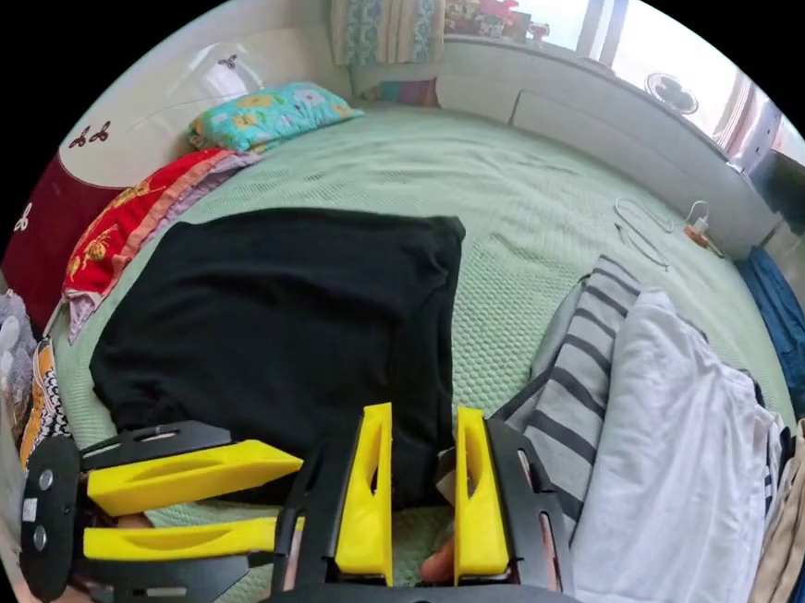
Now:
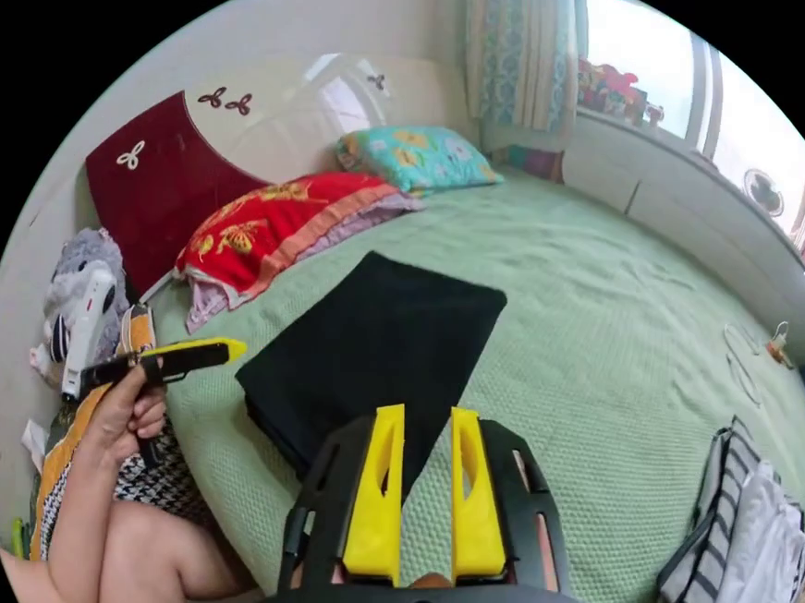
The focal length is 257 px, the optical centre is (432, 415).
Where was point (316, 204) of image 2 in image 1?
[156, 193]
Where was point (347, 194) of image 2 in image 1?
[184, 173]
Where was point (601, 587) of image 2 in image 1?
hidden
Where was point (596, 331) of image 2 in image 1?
[383, 207]
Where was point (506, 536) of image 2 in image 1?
on the gripper
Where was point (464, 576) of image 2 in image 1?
on the gripper
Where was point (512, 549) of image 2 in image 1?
on the gripper
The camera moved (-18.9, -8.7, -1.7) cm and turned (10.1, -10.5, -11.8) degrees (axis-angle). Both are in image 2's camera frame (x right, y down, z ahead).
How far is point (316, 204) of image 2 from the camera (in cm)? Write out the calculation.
In image 1: (156, 193)
Lens distortion: too large to triangulate
Depth: about 39.7 cm
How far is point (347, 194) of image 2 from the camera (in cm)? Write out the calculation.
In image 1: (184, 173)
Lens distortion: too large to triangulate
Depth: about 42.4 cm
